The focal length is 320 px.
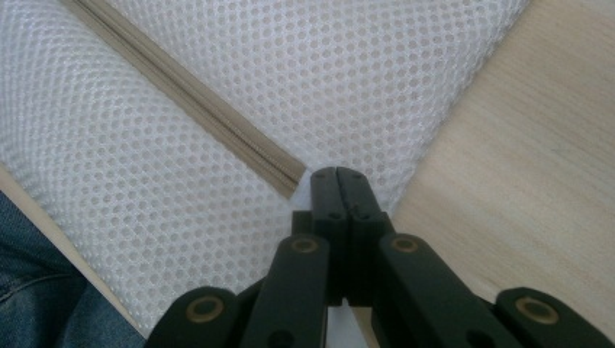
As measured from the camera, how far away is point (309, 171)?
0.096 m

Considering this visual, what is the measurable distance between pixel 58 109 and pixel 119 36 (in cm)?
3.4

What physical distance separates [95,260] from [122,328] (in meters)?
0.118

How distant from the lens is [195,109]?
10.4cm

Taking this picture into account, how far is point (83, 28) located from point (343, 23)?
9.8cm

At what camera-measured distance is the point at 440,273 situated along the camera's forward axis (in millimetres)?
59

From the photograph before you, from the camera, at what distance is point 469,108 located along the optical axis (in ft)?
0.351

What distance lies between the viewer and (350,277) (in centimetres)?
7.4

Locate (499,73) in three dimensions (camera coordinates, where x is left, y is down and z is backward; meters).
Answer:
(-0.068, -0.035, -0.110)

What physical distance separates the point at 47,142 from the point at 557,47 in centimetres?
17.9

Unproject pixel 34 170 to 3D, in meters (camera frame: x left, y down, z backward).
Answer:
(0.095, -0.001, -0.108)

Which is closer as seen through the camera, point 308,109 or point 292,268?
point 292,268

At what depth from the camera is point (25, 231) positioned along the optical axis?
21.5 cm

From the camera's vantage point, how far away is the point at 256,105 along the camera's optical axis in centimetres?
10.0

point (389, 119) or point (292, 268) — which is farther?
point (389, 119)

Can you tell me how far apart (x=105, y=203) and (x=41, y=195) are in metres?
0.030

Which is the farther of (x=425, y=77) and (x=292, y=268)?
(x=425, y=77)

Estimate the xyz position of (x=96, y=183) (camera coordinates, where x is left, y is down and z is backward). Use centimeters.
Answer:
(6.8, 0.3, -10.1)

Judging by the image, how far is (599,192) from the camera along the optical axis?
0.102m

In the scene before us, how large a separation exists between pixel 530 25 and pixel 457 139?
50 mm

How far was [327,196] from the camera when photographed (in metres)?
0.081
